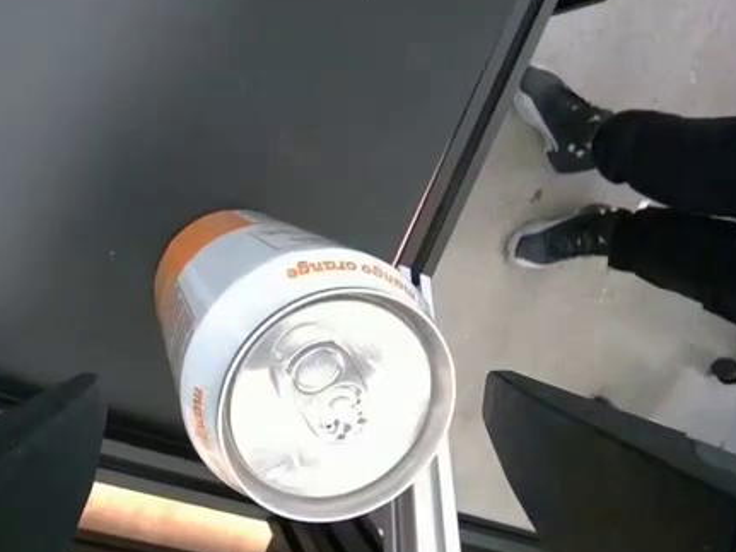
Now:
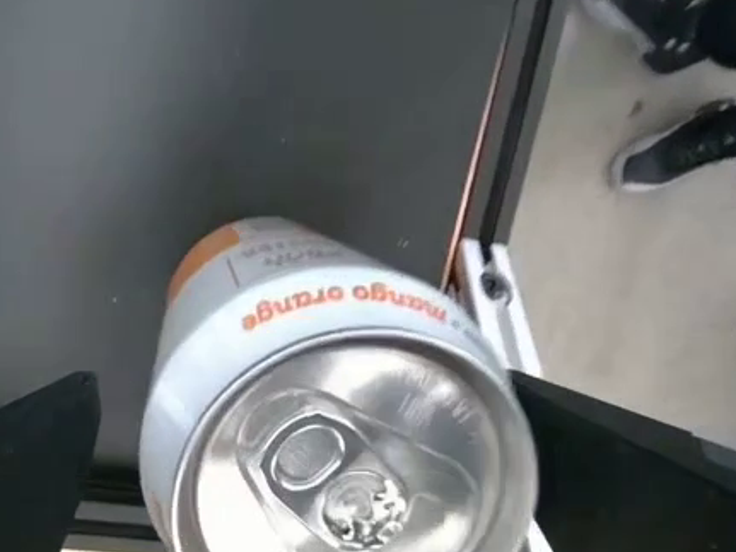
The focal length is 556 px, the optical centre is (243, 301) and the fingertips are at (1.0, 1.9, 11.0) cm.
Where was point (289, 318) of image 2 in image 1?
[321, 275]
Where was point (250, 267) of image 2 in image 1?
[280, 240]
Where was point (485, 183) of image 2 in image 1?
[425, 224]
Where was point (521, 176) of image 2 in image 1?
[452, 226]
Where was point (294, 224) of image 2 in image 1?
[287, 222]
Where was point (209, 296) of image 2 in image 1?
[247, 255]
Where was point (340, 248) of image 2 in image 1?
[337, 243]
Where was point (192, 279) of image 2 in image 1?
[211, 245]
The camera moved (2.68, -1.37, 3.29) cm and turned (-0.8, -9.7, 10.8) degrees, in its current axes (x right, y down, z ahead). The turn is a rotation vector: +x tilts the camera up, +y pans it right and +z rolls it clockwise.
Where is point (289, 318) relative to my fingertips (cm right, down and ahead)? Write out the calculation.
In image 1: (321, 275)
Lens distortion: small
Corrected for the turn = (321, 275) rotated by (0.8, 9.7, -10.8) degrees = (412, 242)
Shift in x = 412 - 289 = 123 px
Pixels from centre = 412 - 243 = 169 px
Depth = (focal length * move right - pixels from centre * move ahead) / shift = (556 * 2.68 - 169 * 3.29) / 123 = (1490.08 - 556.01) / 123 = 934.07 / 123 = 7.6 cm
Right of the camera = (x - centre x) * depth / focal length = (289 - 243) * 7.6 / 556 = 0.6 cm
Down from the camera = (y - centre y) * depth / focal length = (318 - 301) * 7.6 / 556 = 0.2 cm
From the fingertips = (right, down, depth) - fingertips = (0.6, 0.2, 7.6) - (1.0, 1.9, 11.0) = (-0.4, -1.7, -3.4) cm
Between the fingers? no
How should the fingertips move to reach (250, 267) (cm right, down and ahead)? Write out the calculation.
In image 1: (280, 240)
Lens distortion: small
Corrected for the turn = (280, 240) rotated by (0.8, 9.7, -10.8) degrees = (363, 216)
Shift in x = 363 - 250 = 113 px
Pixels from centre = 363 - 243 = 120 px
Depth = (focal length * move right - pixels from centre * move ahead) / shift = (556 * 2.68 - 120 * 3.29) / 113 = (1490.08 - 394.8) / 113 = 1095.28 / 113 = 9.7 cm
Right of the camera = (x - centre x) * depth / focal length = (250 - 243) * 9.7 / 556 = 0.1 cm
Down from the camera = (y - centre y) * depth / focal length = (267 - 301) * 9.7 / 556 = -0.6 cm
From the fingertips = (right, down, depth) - fingertips = (0.1, -0.6, 9.7) - (1.0, 1.9, 11.0) = (-0.9, -2.5, -1.3) cm
Between the fingers? no
